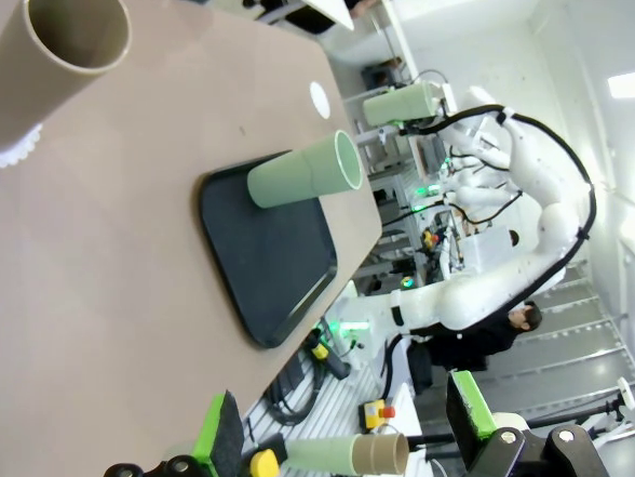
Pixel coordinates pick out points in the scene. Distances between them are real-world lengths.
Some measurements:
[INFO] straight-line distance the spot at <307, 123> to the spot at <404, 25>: 3.255 m.
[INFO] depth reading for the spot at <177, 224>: 0.450 m.
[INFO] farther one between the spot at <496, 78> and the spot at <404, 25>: The spot at <496, 78>.
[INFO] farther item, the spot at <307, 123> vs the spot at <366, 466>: The spot at <307, 123>.
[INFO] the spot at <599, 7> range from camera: 2.223 m.
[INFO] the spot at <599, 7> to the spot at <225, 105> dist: 3.425 m.
